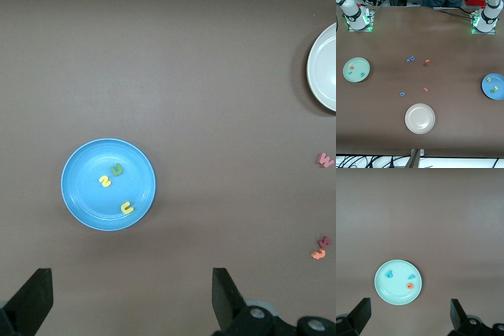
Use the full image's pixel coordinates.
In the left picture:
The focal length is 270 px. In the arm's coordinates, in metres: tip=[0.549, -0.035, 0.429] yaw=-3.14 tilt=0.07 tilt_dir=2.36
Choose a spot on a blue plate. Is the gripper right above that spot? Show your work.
Blue plate: pixel (84, 193)
Going straight down, the gripper lands at: (135, 172)
Offset right in the picture ≈ -0.111 m
Offset up in the picture ≈ -0.043 m
Picture right, in the arm's axes = (cos(yaw), sin(yaw)) = (cos(-3.14), sin(-3.14)) = (-1.000, -0.002)
Picture up, in the arm's axes = (-sin(yaw), cos(yaw)) = (0.002, -1.000)
Move = offset right × picture right + offset up × picture up = -0.111 × (-1.000, -0.002) + (-0.043) × (0.002, -1.000) = (0.111, 0.043) m
Target = tip + move = (0.549, -0.035) + (0.111, 0.043) = (0.660, 0.008) m
Length of the move = √(0.111² + 0.043²) = 0.119 m
Lined up (within 0.02 m)? 0.119 ≥ 0.02, so no
